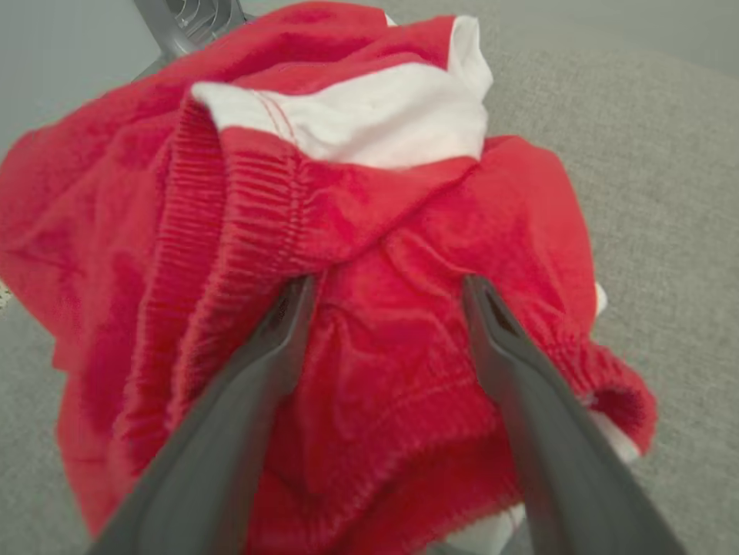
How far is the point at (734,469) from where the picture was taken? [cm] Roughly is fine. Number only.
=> 10
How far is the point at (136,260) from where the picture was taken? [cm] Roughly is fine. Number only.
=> 10
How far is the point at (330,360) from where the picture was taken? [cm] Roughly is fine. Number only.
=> 10
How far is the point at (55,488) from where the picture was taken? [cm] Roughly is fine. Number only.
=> 11
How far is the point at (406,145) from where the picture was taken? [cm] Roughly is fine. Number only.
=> 11
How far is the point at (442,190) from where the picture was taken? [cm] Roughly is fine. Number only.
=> 11
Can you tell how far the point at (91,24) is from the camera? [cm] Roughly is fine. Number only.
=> 49
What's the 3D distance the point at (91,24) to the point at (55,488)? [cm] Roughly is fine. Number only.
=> 63
